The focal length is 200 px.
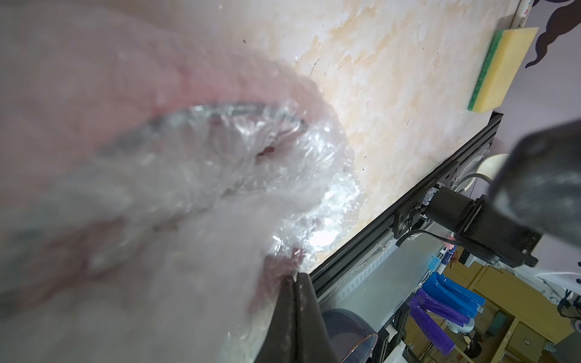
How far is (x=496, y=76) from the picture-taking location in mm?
325

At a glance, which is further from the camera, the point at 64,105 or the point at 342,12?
the point at 342,12

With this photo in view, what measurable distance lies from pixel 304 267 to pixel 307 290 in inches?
0.91

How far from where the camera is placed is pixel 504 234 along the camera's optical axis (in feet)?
0.941

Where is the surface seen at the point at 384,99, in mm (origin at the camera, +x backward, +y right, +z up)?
(-216, 98, 77)

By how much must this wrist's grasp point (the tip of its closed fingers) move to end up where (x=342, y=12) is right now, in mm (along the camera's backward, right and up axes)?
(-55, 38, 164)

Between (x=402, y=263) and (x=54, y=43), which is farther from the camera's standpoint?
(x=402, y=263)

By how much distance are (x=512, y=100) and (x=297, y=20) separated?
0.618 metres

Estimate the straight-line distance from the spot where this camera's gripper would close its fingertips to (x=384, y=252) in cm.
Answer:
34.2

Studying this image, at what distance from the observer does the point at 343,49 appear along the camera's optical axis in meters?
0.163

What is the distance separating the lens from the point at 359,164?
0.234 m

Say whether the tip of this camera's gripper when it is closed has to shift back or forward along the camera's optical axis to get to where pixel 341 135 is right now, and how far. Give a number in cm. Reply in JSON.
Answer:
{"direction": "forward", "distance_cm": 10.2}

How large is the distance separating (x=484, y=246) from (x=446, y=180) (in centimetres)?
14.3

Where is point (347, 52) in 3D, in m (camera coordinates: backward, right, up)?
(-0.167, 0.046, 0.096)

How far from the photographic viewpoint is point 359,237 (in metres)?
0.305

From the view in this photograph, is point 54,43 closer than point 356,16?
Yes

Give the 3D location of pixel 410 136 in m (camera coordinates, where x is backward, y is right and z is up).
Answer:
(-0.277, 0.162, 0.051)

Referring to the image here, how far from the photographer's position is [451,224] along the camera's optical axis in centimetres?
34.1

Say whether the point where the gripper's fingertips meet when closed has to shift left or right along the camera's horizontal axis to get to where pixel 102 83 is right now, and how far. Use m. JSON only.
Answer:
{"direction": "left", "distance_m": 0.081}

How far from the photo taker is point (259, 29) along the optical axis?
124 mm

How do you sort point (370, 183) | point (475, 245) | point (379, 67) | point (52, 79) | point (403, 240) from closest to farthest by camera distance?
1. point (52, 79)
2. point (379, 67)
3. point (370, 183)
4. point (475, 245)
5. point (403, 240)

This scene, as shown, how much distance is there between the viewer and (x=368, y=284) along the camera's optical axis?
398 millimetres

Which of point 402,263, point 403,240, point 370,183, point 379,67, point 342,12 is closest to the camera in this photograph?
point 342,12

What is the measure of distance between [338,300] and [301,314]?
0.330 m

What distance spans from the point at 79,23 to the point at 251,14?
3.11 inches

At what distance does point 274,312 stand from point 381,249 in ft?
1.137

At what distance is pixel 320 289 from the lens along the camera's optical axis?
0.307 m
